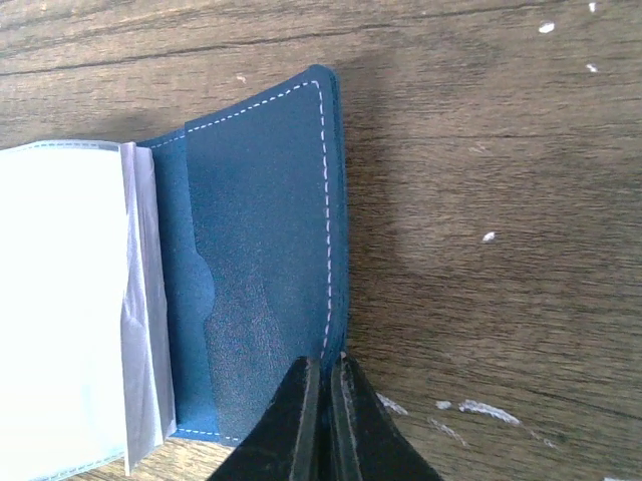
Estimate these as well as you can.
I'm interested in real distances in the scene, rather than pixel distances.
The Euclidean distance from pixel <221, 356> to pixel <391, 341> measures 0.052 metres.
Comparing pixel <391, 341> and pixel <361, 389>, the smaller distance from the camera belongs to pixel <361, 389>.
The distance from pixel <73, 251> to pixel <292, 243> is 0.065 metres.
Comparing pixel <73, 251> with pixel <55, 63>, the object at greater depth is pixel <55, 63>.
